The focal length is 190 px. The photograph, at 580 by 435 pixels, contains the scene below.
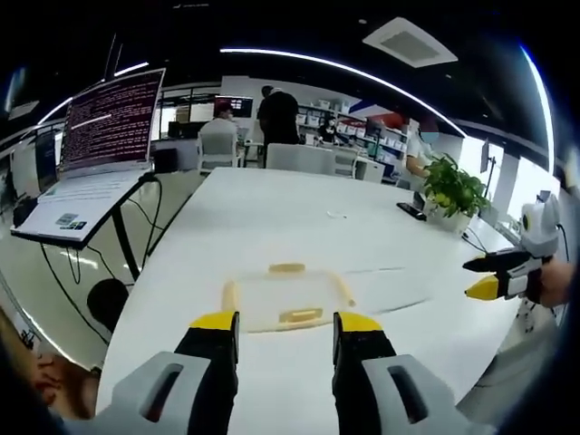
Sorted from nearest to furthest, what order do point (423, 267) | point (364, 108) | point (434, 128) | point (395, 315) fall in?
point (395, 315) < point (423, 267) < point (434, 128) < point (364, 108)

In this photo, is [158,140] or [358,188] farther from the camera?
[158,140]

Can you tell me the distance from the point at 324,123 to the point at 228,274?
522.6 centimetres

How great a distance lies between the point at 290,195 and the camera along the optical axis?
2.350ft

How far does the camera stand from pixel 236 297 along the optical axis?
27.1cm

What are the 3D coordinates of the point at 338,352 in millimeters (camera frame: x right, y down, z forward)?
(25, 64, 77)

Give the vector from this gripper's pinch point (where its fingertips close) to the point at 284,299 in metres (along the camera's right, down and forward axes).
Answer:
(-0.003, 0.067, 0.159)

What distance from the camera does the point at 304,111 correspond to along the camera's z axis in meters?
4.56

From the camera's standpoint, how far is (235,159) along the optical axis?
217.5 centimetres

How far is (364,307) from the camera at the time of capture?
0.28 m

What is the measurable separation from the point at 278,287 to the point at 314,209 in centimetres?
36.5

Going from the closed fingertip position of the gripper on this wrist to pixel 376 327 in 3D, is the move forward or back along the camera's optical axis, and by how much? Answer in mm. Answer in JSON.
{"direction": "back", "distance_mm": 41}

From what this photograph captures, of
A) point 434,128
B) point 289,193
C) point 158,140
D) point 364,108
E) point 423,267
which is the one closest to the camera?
point 423,267

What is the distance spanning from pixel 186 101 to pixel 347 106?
456.7 cm

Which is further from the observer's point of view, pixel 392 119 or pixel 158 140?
pixel 392 119

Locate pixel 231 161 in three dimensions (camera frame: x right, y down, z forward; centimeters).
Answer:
(-67.4, -74.7, 214.9)

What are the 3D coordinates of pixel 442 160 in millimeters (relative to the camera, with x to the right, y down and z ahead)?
(749, -306, 663)

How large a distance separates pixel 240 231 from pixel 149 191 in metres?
3.21

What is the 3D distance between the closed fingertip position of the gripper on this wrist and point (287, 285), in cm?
19.5

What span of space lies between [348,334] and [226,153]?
2351mm

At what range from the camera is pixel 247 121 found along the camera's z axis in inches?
131.02

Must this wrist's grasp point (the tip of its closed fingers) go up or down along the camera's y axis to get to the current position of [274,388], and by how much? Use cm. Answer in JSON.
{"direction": "down", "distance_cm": 13.3}

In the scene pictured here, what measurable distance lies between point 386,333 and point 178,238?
44.4 cm

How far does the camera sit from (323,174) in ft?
3.82

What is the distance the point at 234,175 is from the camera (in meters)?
0.88

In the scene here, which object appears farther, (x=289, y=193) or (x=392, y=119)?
(x=392, y=119)

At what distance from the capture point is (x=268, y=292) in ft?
0.96
